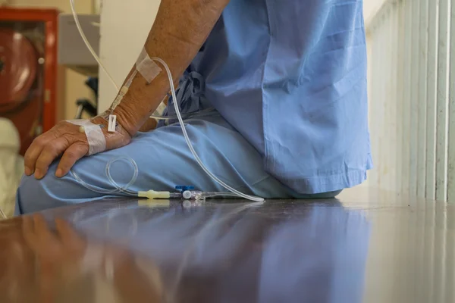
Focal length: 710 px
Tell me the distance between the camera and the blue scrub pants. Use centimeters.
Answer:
124
